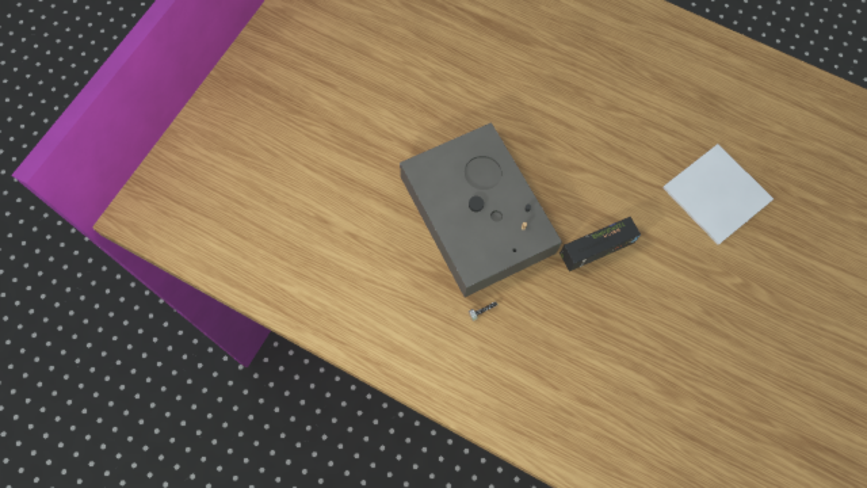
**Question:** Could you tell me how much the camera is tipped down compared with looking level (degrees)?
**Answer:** 70°.

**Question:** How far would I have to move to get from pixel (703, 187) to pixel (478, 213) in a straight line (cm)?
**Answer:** 31 centimetres.

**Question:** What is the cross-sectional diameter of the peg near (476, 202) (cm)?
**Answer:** 2 centimetres.

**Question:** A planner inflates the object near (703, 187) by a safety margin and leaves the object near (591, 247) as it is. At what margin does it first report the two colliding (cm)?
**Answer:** 8 centimetres.

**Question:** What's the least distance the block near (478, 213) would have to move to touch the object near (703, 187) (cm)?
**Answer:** 17 centimetres.

